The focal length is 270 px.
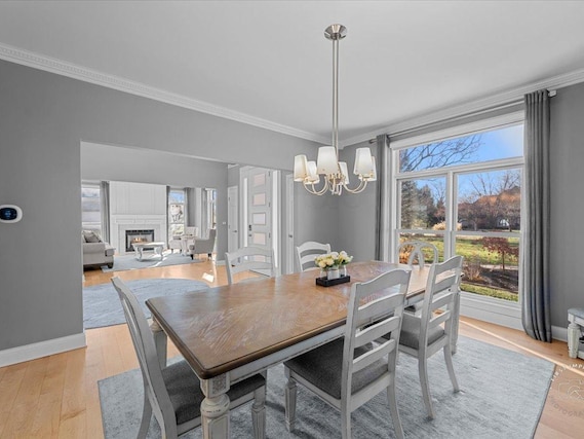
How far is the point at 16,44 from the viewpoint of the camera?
2312 mm

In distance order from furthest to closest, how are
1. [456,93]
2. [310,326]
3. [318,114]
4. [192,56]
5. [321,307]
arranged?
1. [318,114]
2. [456,93]
3. [192,56]
4. [321,307]
5. [310,326]

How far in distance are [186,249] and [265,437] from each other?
24.7 ft

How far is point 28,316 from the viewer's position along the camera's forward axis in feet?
8.18

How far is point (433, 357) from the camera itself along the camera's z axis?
7.84ft

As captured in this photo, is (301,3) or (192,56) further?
(192,56)

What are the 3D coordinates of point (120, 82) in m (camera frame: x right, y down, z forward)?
(-1.73, -1.39, 2.83)

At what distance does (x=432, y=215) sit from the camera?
146 inches

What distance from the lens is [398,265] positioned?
9.27 feet

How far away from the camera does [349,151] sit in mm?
4738

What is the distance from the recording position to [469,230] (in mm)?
3345

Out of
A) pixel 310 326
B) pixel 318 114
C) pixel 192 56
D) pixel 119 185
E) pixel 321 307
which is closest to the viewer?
pixel 310 326

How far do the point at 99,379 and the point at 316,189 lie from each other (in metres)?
3.81

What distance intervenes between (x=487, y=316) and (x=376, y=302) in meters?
2.85

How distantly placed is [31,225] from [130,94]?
1.56 metres

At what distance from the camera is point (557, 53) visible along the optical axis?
7.16 ft

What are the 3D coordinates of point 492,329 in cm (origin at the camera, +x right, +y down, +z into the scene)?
(227, 124, 293)

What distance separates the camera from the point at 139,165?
25.8 feet

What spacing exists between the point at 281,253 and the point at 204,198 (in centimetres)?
626

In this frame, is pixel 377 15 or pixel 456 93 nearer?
pixel 377 15

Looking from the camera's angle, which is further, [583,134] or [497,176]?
[497,176]

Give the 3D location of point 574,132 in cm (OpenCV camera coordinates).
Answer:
(277, -86, 250)

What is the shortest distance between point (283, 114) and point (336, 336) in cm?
307
